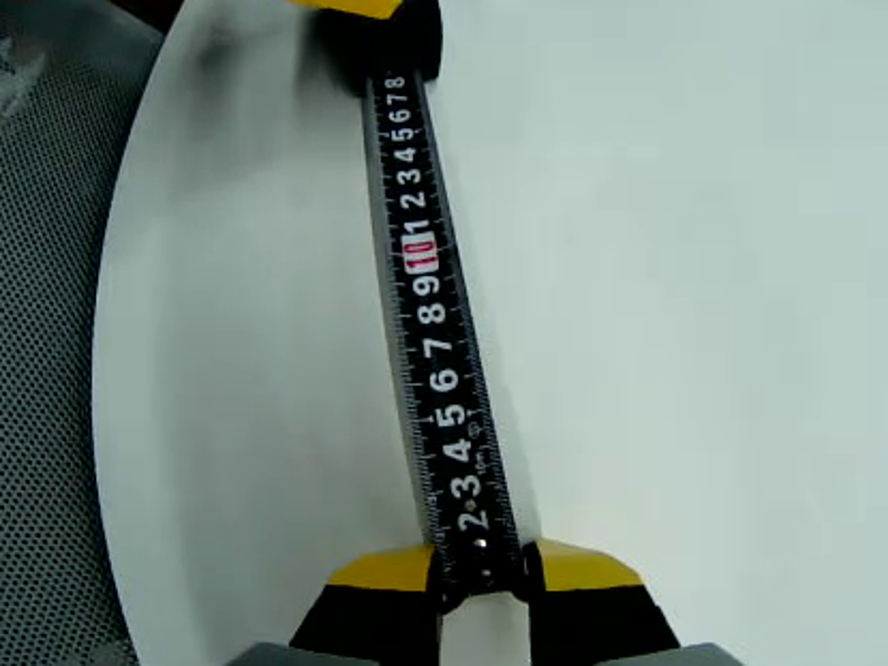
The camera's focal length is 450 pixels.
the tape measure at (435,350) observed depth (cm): 12.7
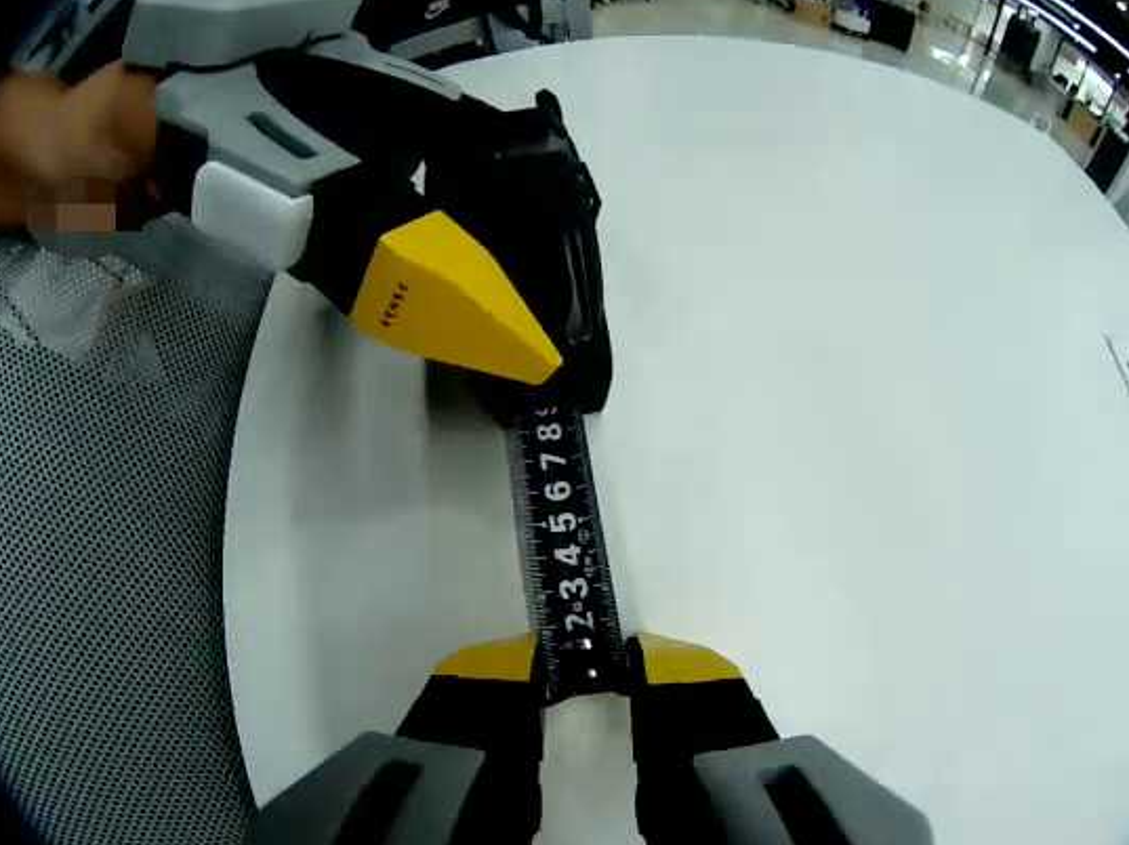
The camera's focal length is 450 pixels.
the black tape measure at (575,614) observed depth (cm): 11.4
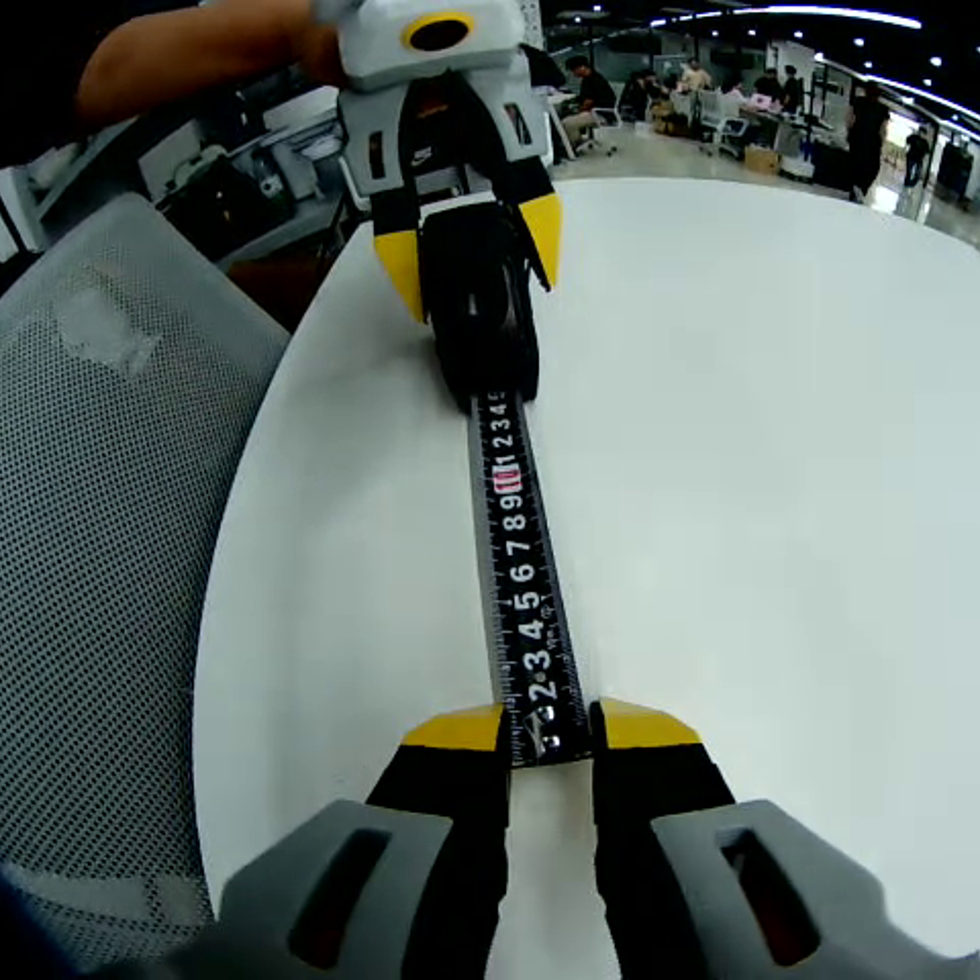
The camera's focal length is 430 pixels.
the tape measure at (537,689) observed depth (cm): 11.7
